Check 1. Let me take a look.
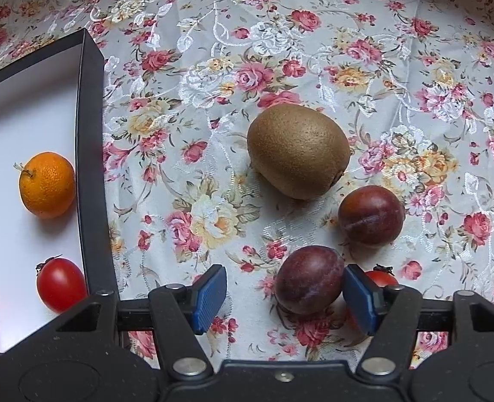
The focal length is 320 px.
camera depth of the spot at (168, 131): 20.5 cm
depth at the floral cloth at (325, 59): 21.3 cm
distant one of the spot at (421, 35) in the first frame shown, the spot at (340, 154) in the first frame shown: The spot at (421, 35) in the first frame shown
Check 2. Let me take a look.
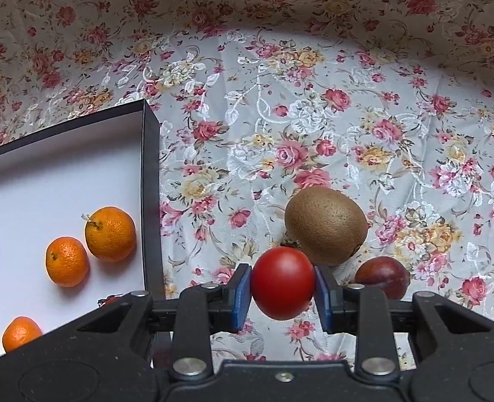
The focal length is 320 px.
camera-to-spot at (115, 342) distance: 6.8 cm
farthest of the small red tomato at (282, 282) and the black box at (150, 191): The black box
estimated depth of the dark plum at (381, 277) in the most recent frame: 18.6 cm
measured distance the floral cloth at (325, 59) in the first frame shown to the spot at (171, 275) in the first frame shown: 18.1 cm
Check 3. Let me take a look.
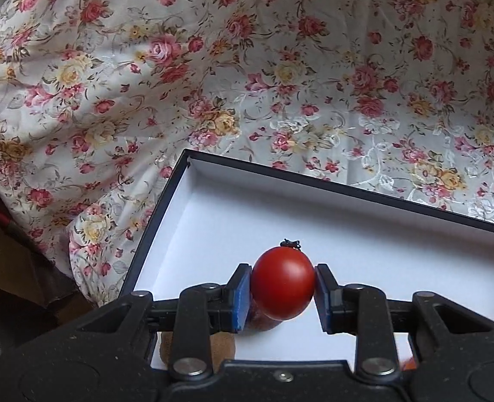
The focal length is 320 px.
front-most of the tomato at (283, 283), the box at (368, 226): The tomato
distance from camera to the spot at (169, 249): 26.5 cm
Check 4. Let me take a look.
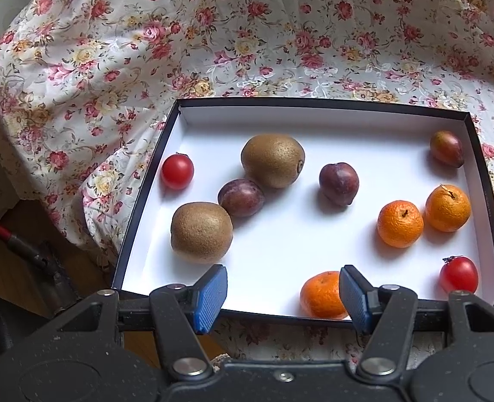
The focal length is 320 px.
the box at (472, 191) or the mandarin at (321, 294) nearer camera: The mandarin
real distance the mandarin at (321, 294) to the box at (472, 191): 18.2 cm
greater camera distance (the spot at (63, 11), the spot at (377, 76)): The spot at (377, 76)
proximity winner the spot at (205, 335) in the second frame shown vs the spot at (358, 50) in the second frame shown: The spot at (205, 335) in the second frame shown
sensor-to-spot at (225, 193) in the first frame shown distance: 19.2 cm
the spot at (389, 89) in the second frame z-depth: 27.1 cm
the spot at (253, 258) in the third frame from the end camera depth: 23.2 cm
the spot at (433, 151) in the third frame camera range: 27.7 cm
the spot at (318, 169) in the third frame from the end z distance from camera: 25.0 cm
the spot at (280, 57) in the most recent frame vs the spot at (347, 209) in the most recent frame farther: The spot at (280, 57) in the most recent frame
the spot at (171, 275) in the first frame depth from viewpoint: 17.9 cm
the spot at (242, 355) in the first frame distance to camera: 16.7 cm
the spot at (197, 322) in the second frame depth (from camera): 8.1 cm
